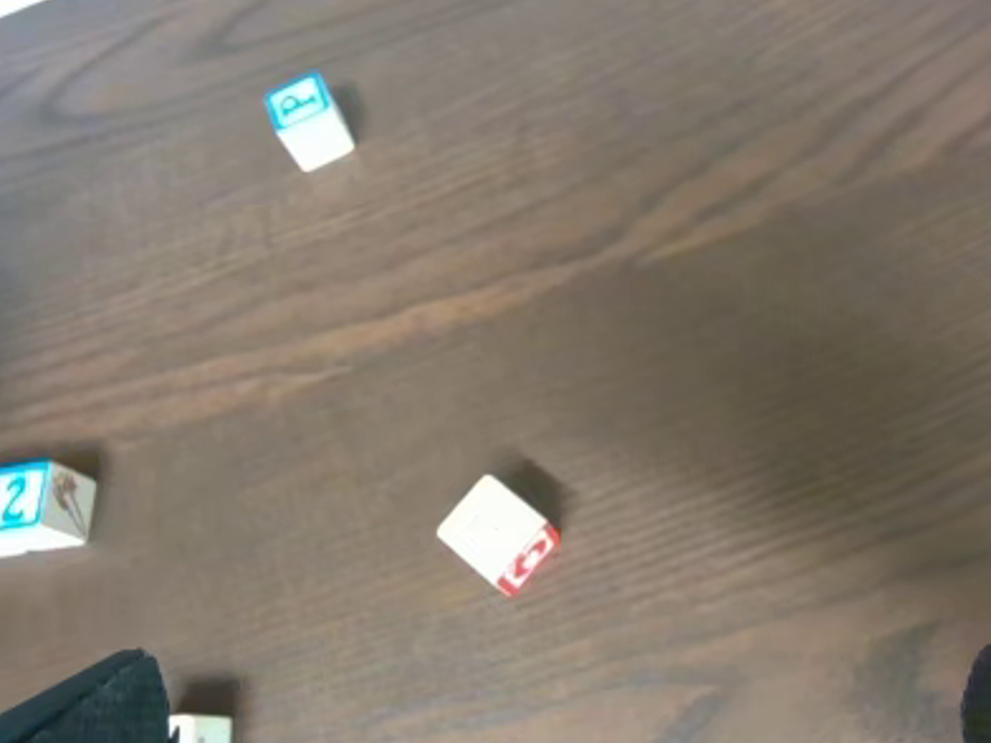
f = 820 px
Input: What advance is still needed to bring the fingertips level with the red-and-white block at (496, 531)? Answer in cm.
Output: Ignoring sideways offset, the red-and-white block at (496, 531) is ahead of the fingertips along the approach axis by 18.3 cm.
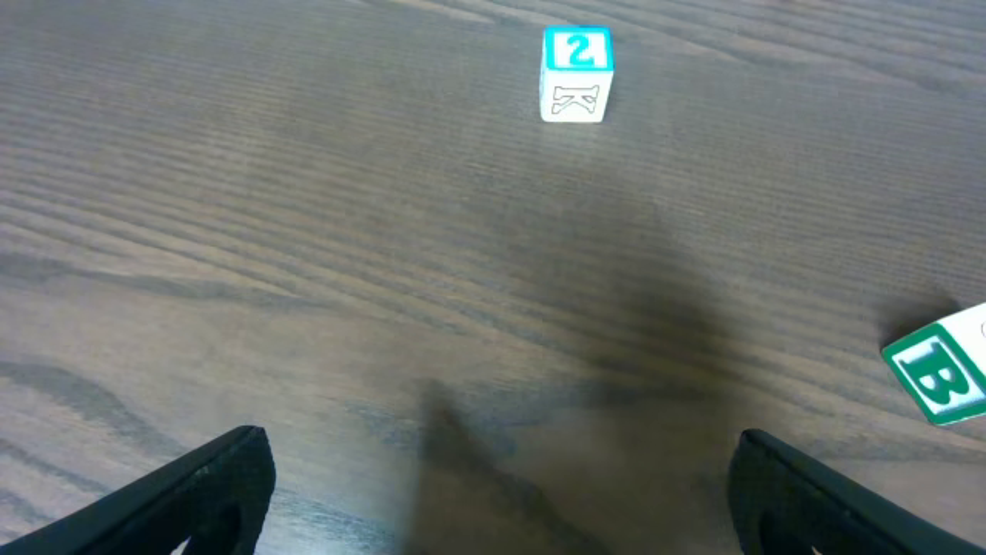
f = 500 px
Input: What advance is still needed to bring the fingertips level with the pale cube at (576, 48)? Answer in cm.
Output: Ignoring sideways offset, the pale cube at (576, 48) is ahead of the fingertips along the approach axis by 16.9 cm.
